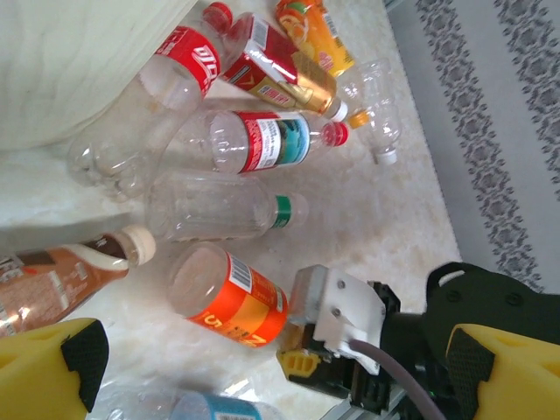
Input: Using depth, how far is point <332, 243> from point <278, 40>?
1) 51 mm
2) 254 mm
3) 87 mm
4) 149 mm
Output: 2)
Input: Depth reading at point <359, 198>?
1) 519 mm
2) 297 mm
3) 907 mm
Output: 1)
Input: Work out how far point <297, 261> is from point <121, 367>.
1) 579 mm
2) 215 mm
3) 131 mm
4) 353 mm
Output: 2)
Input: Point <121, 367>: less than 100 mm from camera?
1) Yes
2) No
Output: 2)
